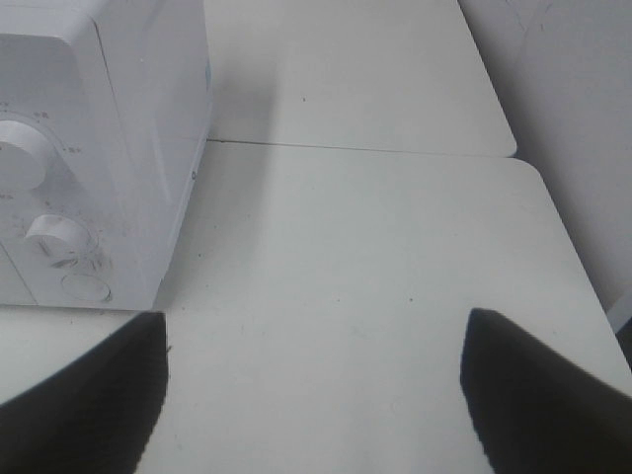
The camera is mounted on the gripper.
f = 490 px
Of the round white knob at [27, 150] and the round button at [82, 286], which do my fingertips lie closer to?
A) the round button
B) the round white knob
B
